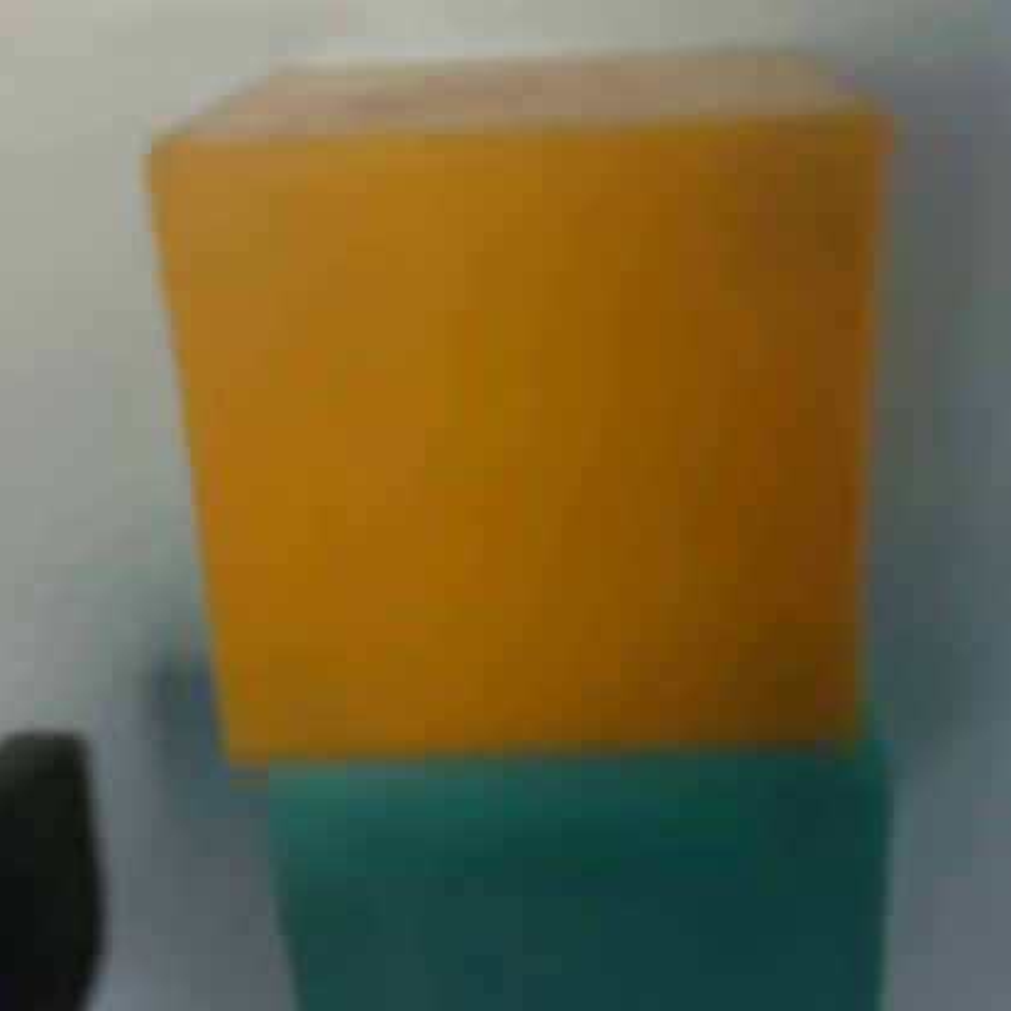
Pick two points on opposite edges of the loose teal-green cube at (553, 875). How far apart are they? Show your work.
Real size ≈ 4.2 cm
Endpoints: (274, 875), (885, 875)
Size in pixels = 885 - 274 = 611 px
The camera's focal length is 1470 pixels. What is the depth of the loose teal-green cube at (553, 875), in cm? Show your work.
Depth = focal length · real size / size in pixels = 1470 · 4.2 / 611 = 10.1 cm
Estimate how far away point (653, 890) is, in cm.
10.0
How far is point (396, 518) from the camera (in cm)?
9.5
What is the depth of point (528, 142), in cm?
8.8
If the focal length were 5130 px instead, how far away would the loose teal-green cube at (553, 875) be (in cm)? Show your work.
Depth = focal length · real size / size in pixels = 5130 · 4.2 / 611 = 35.3 cm
